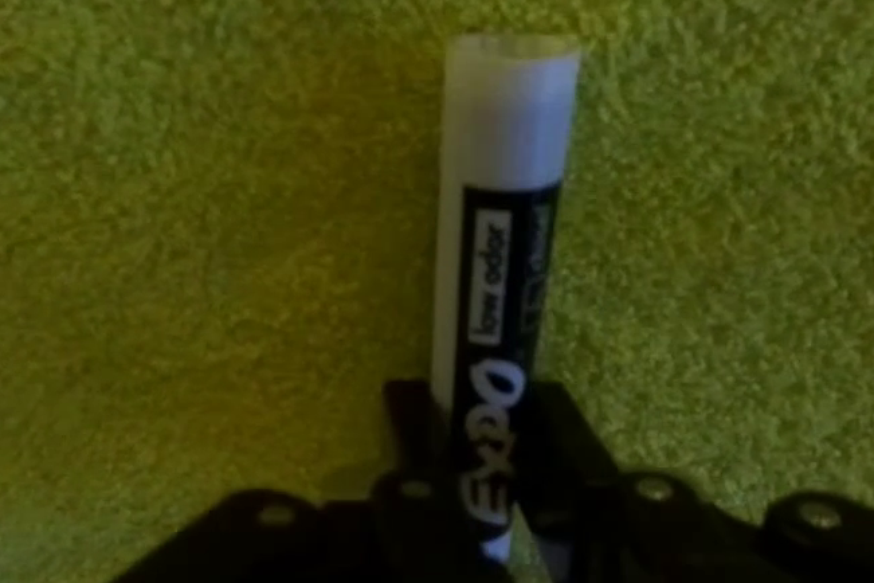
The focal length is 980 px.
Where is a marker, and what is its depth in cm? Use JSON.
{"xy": [513, 73], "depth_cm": 13.1}
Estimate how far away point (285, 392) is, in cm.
17.6
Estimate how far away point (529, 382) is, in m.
0.15
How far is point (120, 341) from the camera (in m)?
0.17
